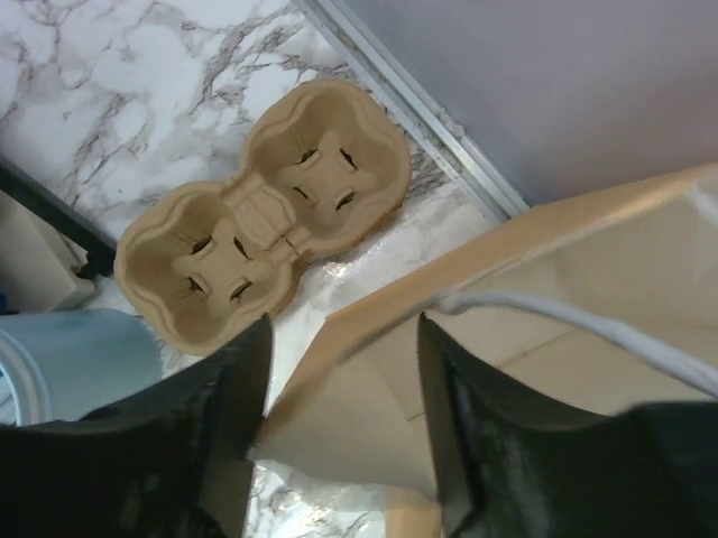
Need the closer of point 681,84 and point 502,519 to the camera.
point 502,519

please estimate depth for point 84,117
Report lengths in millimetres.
391 mm

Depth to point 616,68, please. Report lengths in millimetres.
219 mm

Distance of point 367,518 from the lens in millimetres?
376 mm

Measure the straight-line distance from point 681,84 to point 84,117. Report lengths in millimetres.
442 mm

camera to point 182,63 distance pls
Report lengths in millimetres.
391 mm

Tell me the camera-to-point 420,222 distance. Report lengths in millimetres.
384 mm

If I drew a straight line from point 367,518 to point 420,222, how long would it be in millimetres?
259 mm

